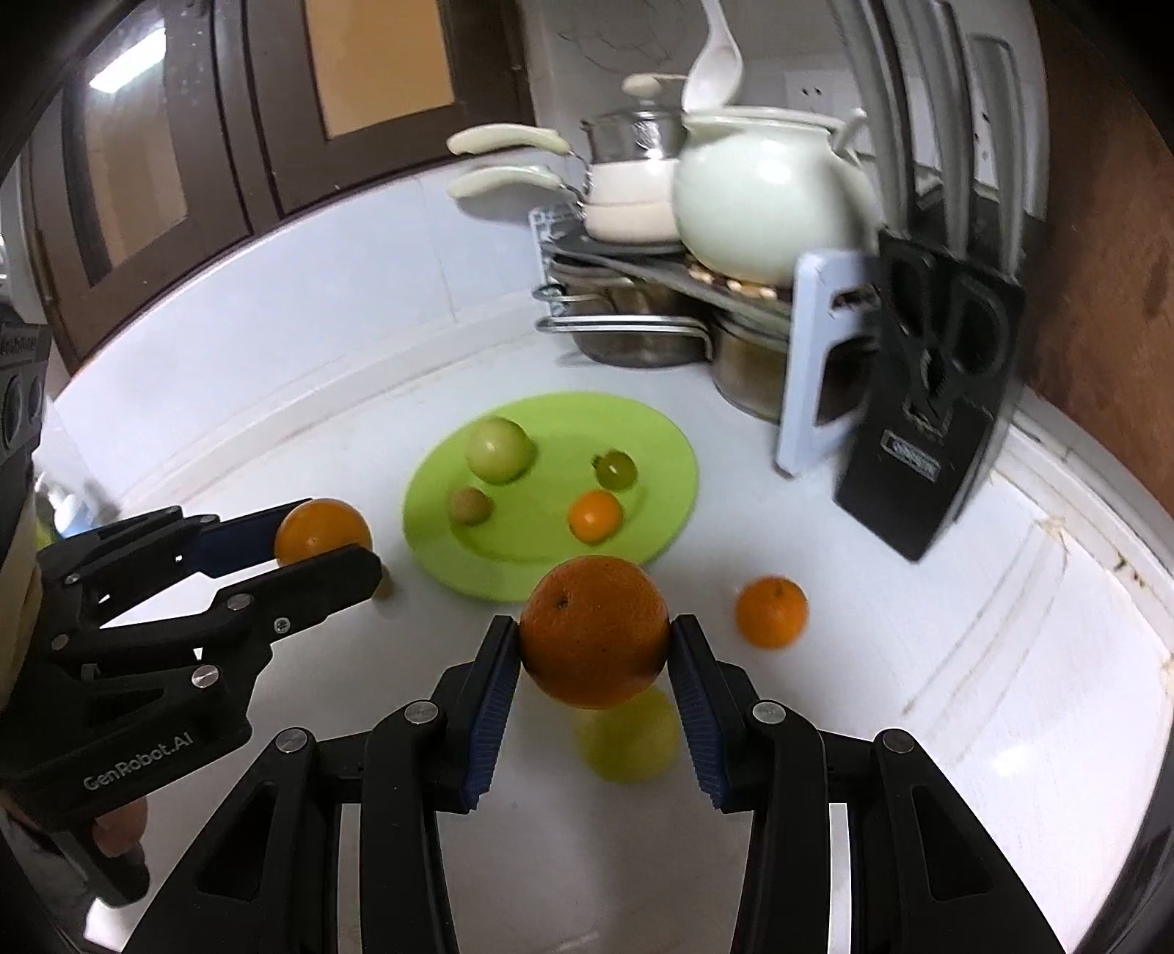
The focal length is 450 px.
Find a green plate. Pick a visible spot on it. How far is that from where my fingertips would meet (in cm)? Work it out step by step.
Where the fingertips would meet: pixel (597, 629), depth ≈ 12.9 cm
Green plate: pixel (499, 558), depth ≈ 29.5 cm
Forward = object depth − fingertip depth = 29.5 − 12.9 = 16.6 cm
Right of the fingertips ≈ -6.3 cm
Down from the fingertips ≈ -0.1 cm
Distance = √(forward² + right² + down²) = √(16.6² + (-6.3)² + (-0.1)²) = 17.8 cm
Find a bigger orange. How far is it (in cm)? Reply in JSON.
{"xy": [593, 627], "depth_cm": 10.5}
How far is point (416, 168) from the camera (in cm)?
43.1
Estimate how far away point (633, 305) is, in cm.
40.9
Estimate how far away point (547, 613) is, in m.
0.11
